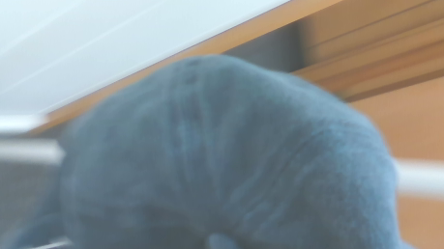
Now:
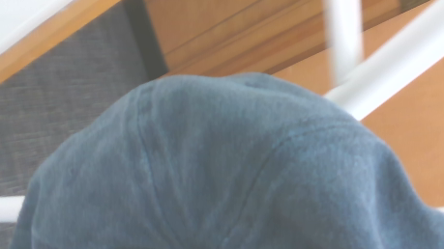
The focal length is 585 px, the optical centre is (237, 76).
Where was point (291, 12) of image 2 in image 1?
out of view
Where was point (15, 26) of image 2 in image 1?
out of view
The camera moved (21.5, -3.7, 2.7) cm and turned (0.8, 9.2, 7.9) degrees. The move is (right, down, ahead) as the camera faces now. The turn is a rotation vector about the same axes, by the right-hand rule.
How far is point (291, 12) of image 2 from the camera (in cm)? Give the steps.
Match in image 1: out of view, so can't triangulate
Depth ≈ 177.6 cm
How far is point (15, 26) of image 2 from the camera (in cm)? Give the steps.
Match in image 1: out of view, so can't triangulate
Depth ≈ 80.4 cm
